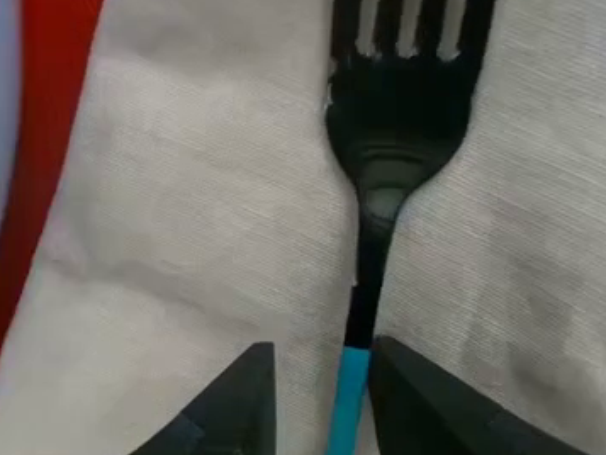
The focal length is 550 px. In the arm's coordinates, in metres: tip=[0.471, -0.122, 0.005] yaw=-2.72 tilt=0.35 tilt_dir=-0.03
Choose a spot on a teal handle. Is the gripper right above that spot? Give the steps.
Teal handle: at (343, 428)
Where the gripper would land: (325, 360)
Error right in the picture ≈ 0.005 m
Error up in the picture ≈ -0.010 m
Picture right, in the arm's axes = (cos(yaw), sin(yaw)) = (cos(-2.72), sin(-2.72)) = (-0.912, -0.409)
Picture up, in the arm's axes = (-sin(yaw), cos(yaw)) = (0.409, -0.912)
Move = error right · picture right + error up · picture up = 0.005 · (-0.912, -0.409) + (-0.010) · (0.409, -0.912) = (-0.009, 0.007) m
Goal = tip + move = (0.471, -0.122) + (-0.009, 0.007) = (0.462, -0.115) m
Distance to move = √((-0.009)² + 0.007²) = 0.011 m
Lined up (within 0.02 m)? 0.011 < 0.02, so yes
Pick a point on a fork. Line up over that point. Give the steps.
Fork: at (398, 114)
Where the gripper would land: (325, 360)
Error right in the picture ≈ 0.012 m
Error up in the picture ≈ 0.047 m
Picture right, in the arm's axes = (cos(yaw), sin(yaw)) = (cos(-2.72), sin(-2.72)) = (-0.912, -0.409)
Picture up, in the arm's axes = (-sin(yaw), cos(yaw)) = (0.409, -0.912)
Move = error right · picture right + error up · picture up = 0.012 · (-0.912, -0.409) + 0.047 · (0.409, -0.912) = (0.008, -0.048) m
Goal = tip + move = (0.471, -0.122) + (0.008, -0.048) = (0.479, -0.170) m
Distance to move = √(0.008² + (-0.048)²) = 0.049 m
Lined up already (within 0.02 m)? 0.049 ≥ 0.02, so no
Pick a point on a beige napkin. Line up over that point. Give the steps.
Beige napkin: at (175, 216)
Where the gripper would land: (325, 360)
Error right in the picture ≈ -0.026 m
Error up in the picture ≈ 0.029 m
Picture right, in the arm's axes = (cos(yaw), sin(yaw)) = (cos(-2.72), sin(-2.72)) = (-0.912, -0.409)
Picture up, in the arm's axes = (-sin(yaw), cos(yaw)) = (0.409, -0.912)
Move = error right · picture right + error up · picture up = -0.026 · (-0.912, -0.409) + 0.029 · (0.409, -0.912) = (0.036, -0.016) m
Goal = tip + move = (0.471, -0.122) + (0.036, -0.016) = (0.507, -0.138) m
Distance to move = √(0.036² + (-0.016)²) = 0.039 m
Lined up already (within 0.02 m)? 0.039 ≥ 0.02, so no
